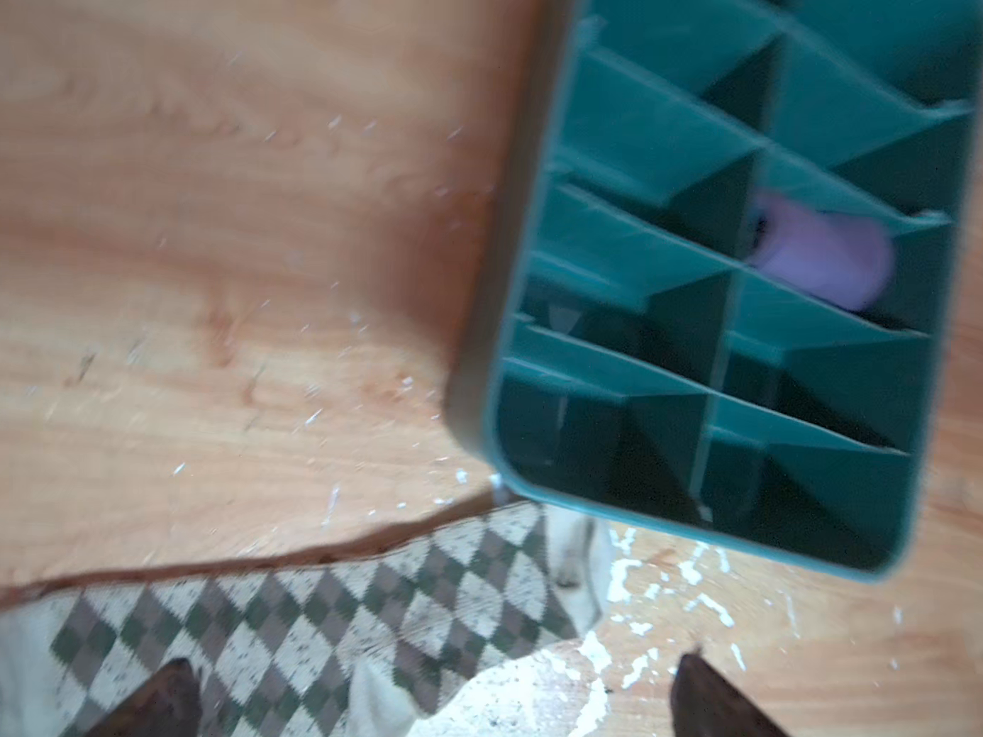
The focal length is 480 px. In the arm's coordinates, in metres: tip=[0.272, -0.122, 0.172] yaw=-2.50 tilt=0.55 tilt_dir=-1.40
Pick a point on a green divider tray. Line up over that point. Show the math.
Green divider tray: at (656, 377)
Where the gripper would land: (341, 521)
Error right in the image ≈ 0.144 m
Error up in the image ≈ 0.069 m
Image right, in the arm's axes = (cos(yaw), sin(yaw)) = (cos(-2.50), sin(-2.50)) = (-0.801, -0.598)
Image up, in the arm's axes = (-sin(yaw), cos(yaw)) = (0.598, -0.801)
Move = error right * image right + error up * image up = 0.144 * (-0.801, -0.598) + 0.069 * (0.598, -0.801) = (-0.074, -0.141) m
Goal = tip + move = (0.272, -0.122) + (-0.074, -0.141) = (0.198, -0.263) m
Distance to move = sqrt((-0.074)^2 + (-0.141)^2) = 0.159 m
Lined up already (within 0.02 m)? 0.159 >= 0.02, so no
